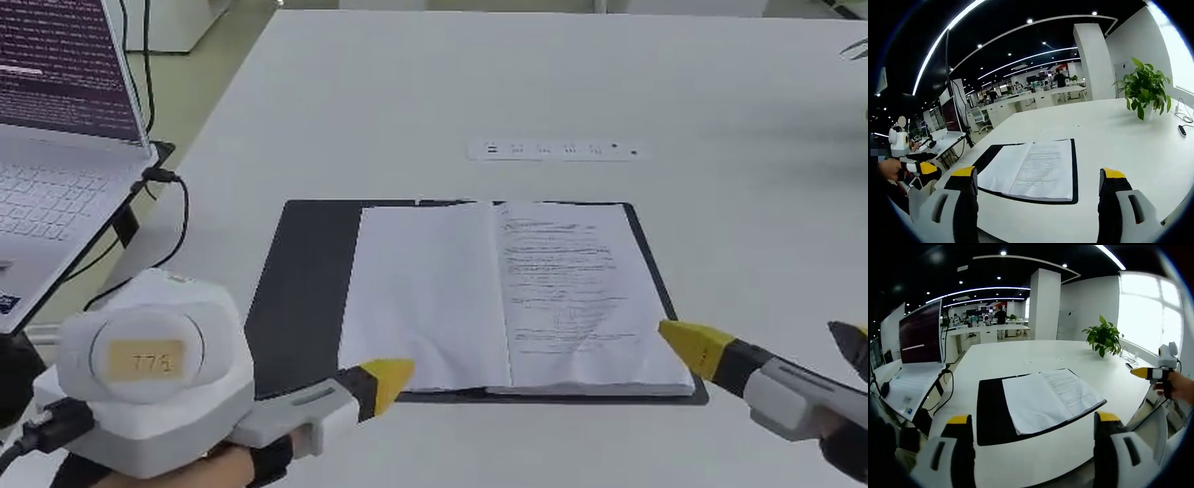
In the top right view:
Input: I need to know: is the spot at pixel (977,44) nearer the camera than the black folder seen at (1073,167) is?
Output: nope
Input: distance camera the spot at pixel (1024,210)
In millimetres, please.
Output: The camera is 215 millimetres from the spot at pixel (1024,210).
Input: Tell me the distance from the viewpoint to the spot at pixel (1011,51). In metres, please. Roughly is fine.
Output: I'd estimate 3.66 metres.
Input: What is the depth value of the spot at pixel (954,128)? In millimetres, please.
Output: It's 578 millimetres away.
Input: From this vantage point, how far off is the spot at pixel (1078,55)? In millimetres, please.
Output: Its depth is about 4906 millimetres.
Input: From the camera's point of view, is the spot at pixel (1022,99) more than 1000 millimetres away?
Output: yep
